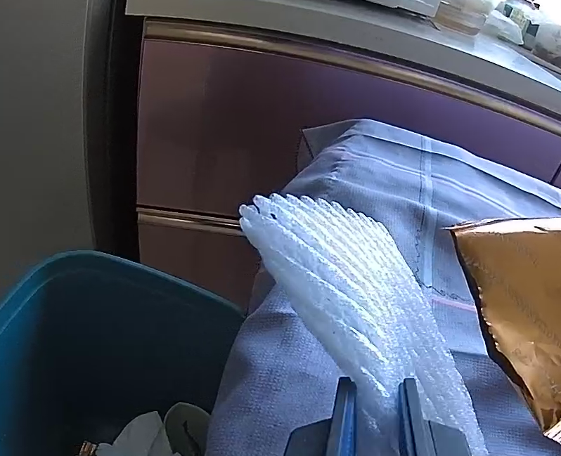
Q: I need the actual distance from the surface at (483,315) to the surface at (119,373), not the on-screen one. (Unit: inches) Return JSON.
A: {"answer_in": 11.9}
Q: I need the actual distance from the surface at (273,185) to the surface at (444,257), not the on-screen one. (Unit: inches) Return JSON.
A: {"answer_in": 18.1}
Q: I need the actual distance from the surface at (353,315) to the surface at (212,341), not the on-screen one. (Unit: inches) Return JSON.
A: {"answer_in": 7.7}
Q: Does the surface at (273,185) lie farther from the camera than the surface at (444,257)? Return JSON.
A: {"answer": true}
